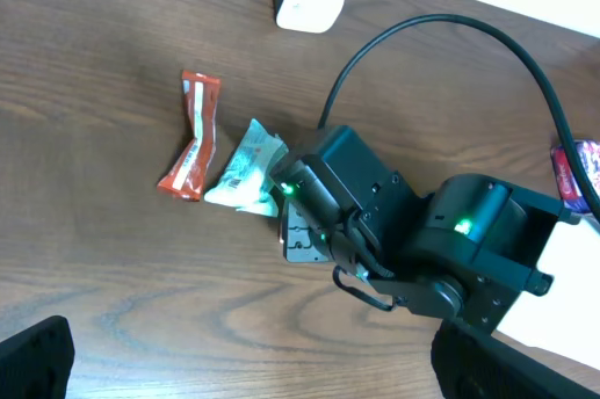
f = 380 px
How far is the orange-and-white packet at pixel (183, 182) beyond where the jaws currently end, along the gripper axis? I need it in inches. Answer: 12.7
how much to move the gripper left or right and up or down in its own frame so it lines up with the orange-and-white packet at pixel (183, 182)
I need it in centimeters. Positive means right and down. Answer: (-7.8, 9.2)
